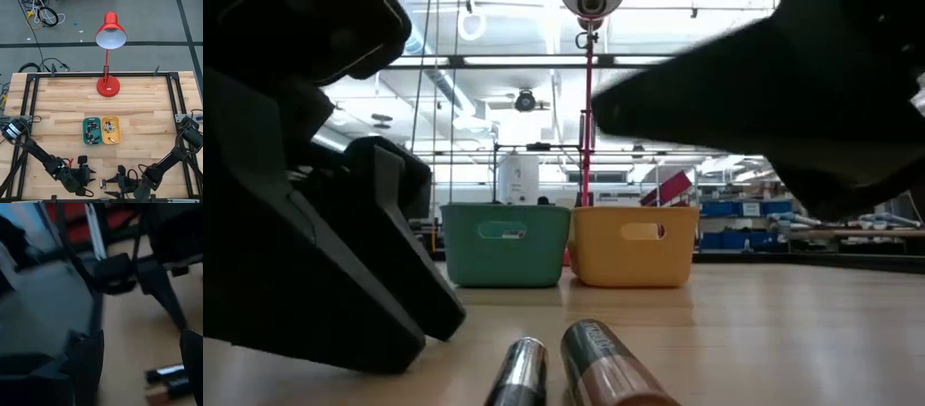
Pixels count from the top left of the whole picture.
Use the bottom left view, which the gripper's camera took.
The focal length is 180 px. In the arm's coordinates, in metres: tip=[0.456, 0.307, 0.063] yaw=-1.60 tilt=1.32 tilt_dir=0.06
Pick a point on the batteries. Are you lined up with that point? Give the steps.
Batteries: at (168, 379)
Where the gripper would land if lowered straight down: (160, 387)
Offset right in the image ≈ 0.008 m
Offset up in the image ≈ 0.006 m
Image right, in the arm's axes = (cos(yaw), sin(yaw)) = (cos(-1.60), sin(-1.60)) = (-0.029, -1.000)
Image up, in the arm's axes = (-sin(yaw), cos(yaw)) = (1.000, -0.029)
Move = offset right × image right + offset up × image up = 0.008 × (-0.029, -1.000) + 0.006 × (1.000, -0.029) = (0.006, -0.008) m
New position = tip + move = (0.456, 0.307) + (0.006, -0.008) = (0.462, 0.299) m
Distance to move = √(0.006² + (-0.008)²) = 0.010 m
Lined up (within 0.02 m)? 0.010 < 0.02, so yes
